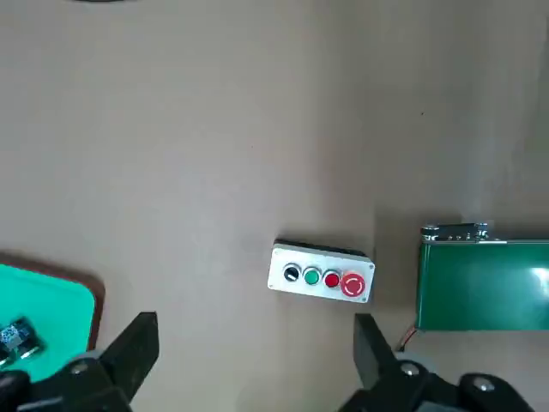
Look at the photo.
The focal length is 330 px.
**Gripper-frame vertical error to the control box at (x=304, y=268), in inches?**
For the arm to point straight at the control box at (x=304, y=268), its up/down shift in the gripper frame is 3.6 inches down.

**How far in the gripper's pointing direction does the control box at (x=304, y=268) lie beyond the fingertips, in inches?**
The control box at (x=304, y=268): 15.0 inches.

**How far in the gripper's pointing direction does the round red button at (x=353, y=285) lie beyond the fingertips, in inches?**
The round red button at (x=353, y=285): 14.3 inches.

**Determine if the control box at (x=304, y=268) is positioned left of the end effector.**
no

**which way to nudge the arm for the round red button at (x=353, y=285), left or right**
Pretty sure it's right.

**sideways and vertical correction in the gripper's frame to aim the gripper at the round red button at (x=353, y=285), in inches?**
Move the gripper 5.0 inches to the right and 4.5 inches down.

